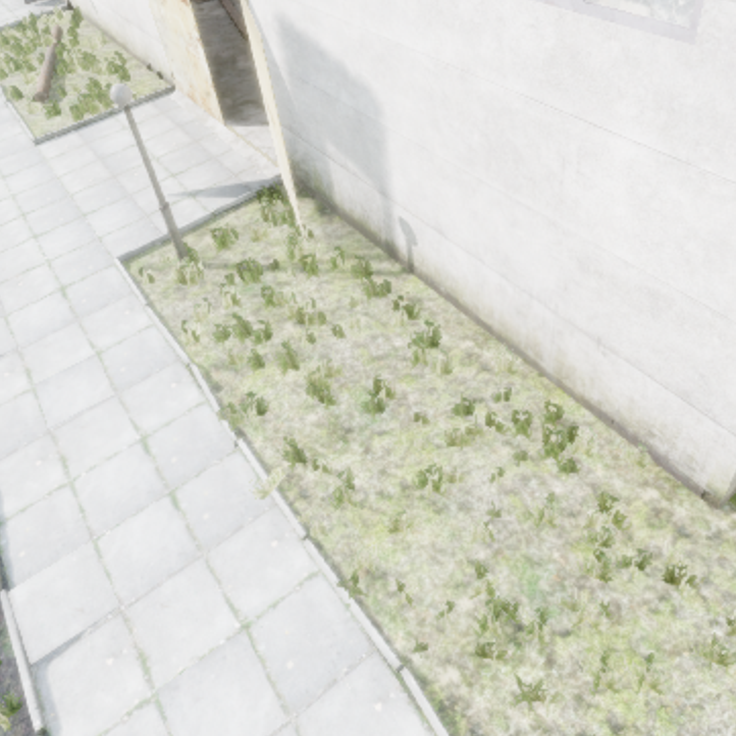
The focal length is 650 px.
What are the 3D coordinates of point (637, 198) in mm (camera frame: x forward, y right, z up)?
(5985, 2509, 1596)

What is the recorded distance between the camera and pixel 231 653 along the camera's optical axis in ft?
23.7

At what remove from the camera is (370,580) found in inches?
299

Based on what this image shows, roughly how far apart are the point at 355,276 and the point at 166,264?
11.6ft

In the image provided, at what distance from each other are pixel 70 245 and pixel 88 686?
796 centimetres

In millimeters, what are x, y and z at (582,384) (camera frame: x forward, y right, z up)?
(8423, 2673, -147)

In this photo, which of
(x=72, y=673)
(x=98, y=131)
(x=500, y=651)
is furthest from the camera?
(x=98, y=131)

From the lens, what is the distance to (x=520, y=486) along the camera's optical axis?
8095 millimetres

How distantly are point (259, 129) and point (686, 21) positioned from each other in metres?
9.42

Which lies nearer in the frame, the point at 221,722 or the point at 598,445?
the point at 221,722

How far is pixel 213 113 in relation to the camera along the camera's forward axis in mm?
14587

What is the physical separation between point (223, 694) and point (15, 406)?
532 cm

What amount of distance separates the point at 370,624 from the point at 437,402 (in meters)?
2.93

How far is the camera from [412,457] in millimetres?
8482

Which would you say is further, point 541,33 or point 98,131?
point 98,131

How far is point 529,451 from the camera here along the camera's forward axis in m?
8.37

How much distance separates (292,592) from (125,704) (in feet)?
6.22

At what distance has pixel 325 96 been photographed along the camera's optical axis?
32.1ft

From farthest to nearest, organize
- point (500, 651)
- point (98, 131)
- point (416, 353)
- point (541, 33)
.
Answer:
point (98, 131) > point (416, 353) > point (500, 651) > point (541, 33)

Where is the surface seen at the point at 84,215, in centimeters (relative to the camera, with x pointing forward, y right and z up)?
(1280, -579, 314)

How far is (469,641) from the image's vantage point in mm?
7118

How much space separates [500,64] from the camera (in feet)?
20.9
